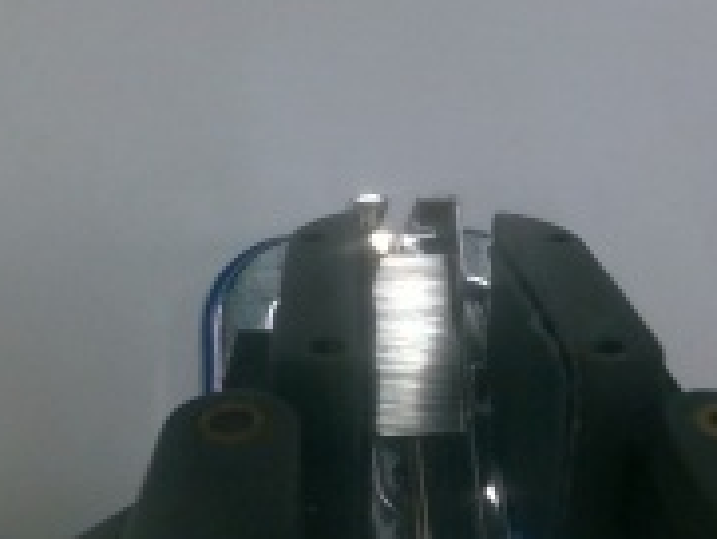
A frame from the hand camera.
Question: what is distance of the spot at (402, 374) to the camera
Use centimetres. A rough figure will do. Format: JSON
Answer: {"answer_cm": 9}

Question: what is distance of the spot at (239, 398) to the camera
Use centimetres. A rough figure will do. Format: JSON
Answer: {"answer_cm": 7}

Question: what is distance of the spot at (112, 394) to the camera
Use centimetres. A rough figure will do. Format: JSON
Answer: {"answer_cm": 14}

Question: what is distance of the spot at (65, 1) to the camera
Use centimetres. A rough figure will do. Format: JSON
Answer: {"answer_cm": 16}

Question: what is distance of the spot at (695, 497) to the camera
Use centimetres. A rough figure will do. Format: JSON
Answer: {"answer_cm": 6}

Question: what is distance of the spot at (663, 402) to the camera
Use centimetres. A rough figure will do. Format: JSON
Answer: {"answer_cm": 7}

